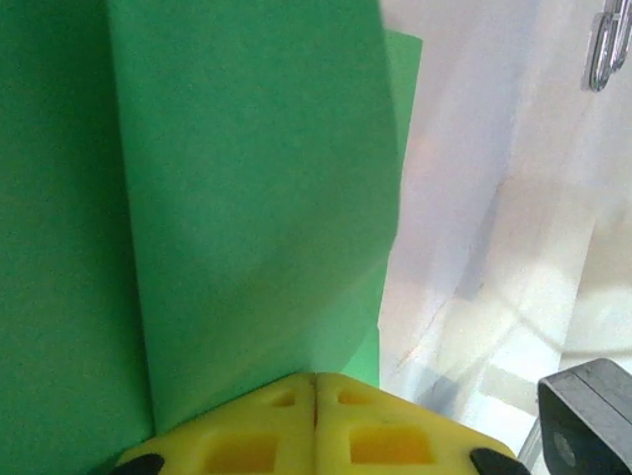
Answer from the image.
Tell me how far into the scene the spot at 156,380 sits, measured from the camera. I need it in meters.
0.066 m

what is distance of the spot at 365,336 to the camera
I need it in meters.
0.114 m

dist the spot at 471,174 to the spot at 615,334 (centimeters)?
57.3 cm

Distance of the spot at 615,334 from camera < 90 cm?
yep

